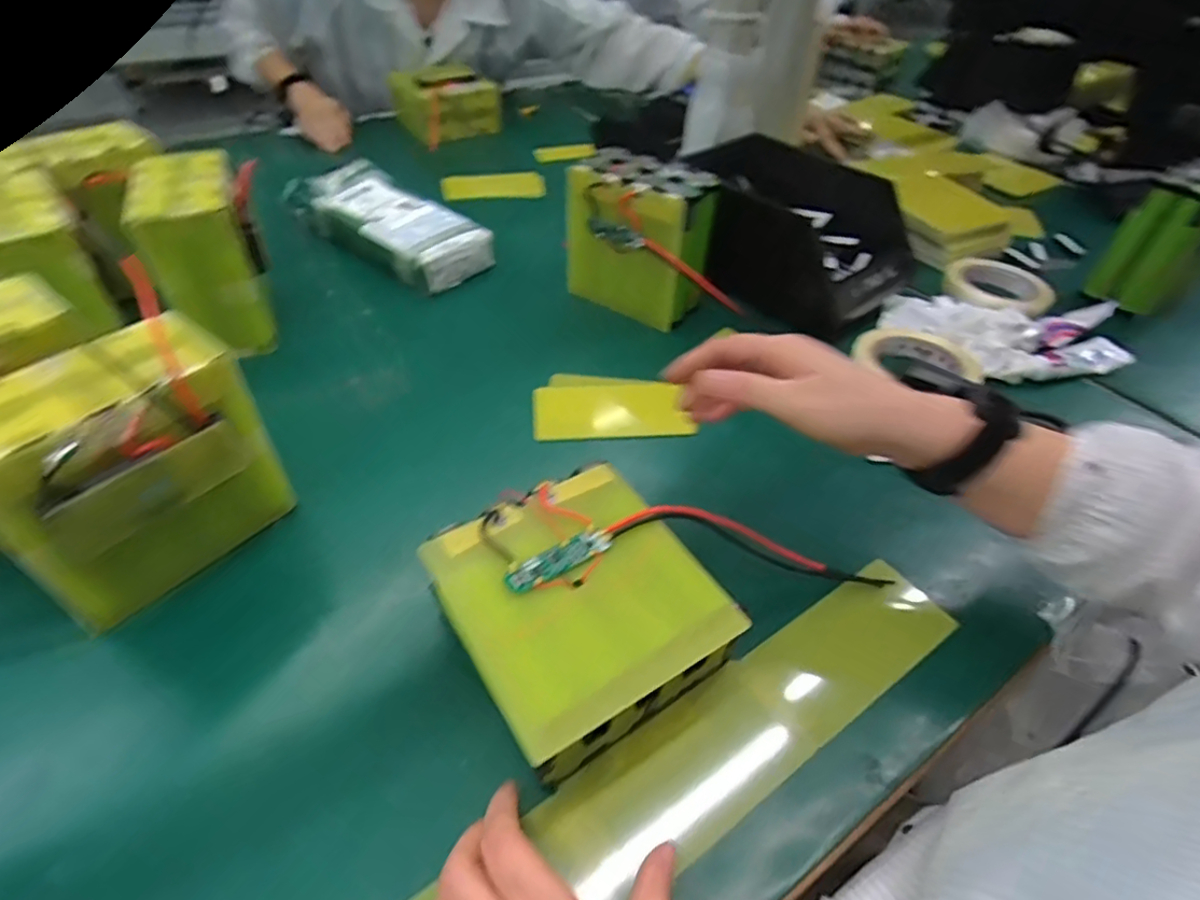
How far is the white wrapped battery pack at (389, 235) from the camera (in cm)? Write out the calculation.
Edge pixels: (296, 179), (472, 278)
Physical size ≈ 24.3 cm
Size in pixels = sqrt((472 - 296)^2 + (278 - 179)^2) = 202 px
Focal length ≈ 630 px
Distance = focal length * physical size / size in pixels = 630 * 24.3 / 202 = 75.8 cm
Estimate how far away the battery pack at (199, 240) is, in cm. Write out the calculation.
Edge pixels: (184, 152), (242, 356)
Physical size ≈ 19.6 cm
Size in pixels = sqrt((242 - 184)^2 + (356 - 152)^2) = 212 px
Distance = focal length * physical size / size in pixels = 630 * 19.6 / 212 = 58.2 cm
